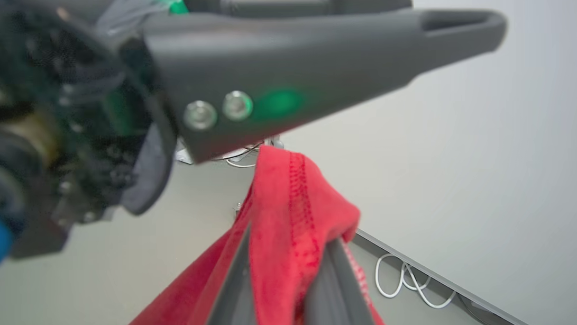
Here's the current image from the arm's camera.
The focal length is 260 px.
- How much more depth does the spot at (369, 267) have than the spot at (440, 165)? A rough figure will do.
- 0.19 meters
- Along the viewing direction, how far away is the spot at (559, 105)? A rough figure will do.
- 0.40 meters
- Compute the depth of the spot at (195, 200) in camera coordinates. A rough figure will do.
- 0.98 meters
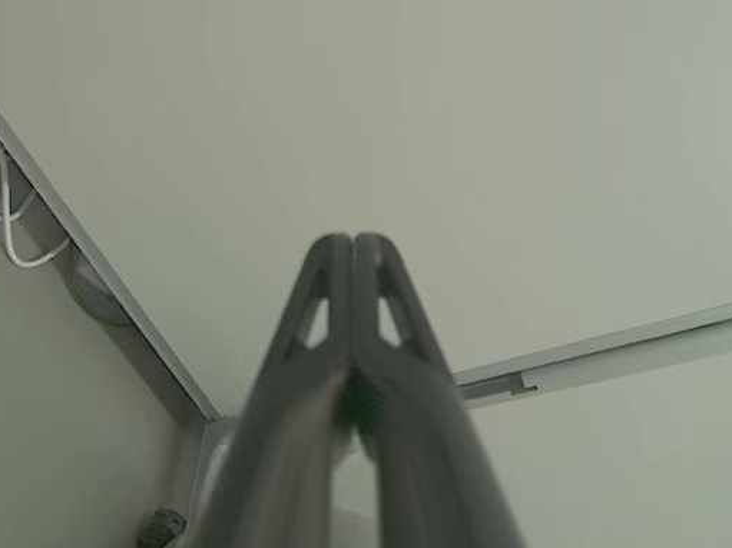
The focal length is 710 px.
- How much more depth does the spot at (539, 477) have than the spot at (72, 321)? A rough figure will do.
- 0.18 meters
- Along the viewing direction, how far away is the spot at (527, 37)? A rough figure will do.
- 0.66 meters
- Compute the depth of the spot at (655, 518) in camera coordinates. A rough figure will do.
- 1.11 meters
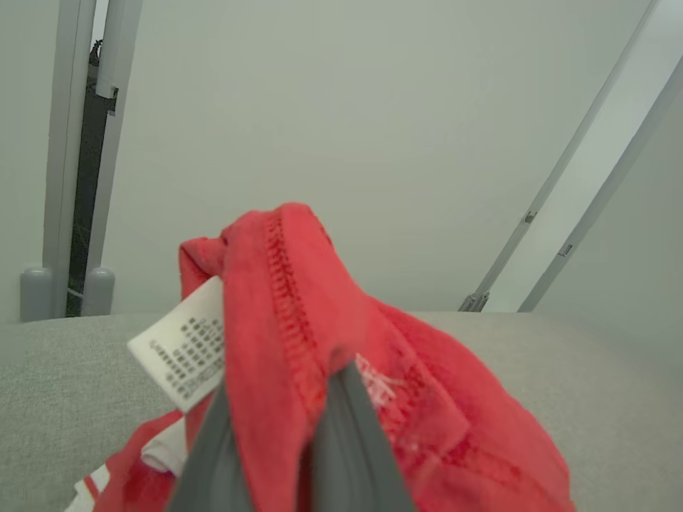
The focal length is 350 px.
- Along the viewing direction, how far away is the spot at (105, 201)? A rough figure will do.
- 0.44 meters
- Compute the depth of the spot at (474, 18) in camera coordinates. A rough figure will do.
- 0.59 meters
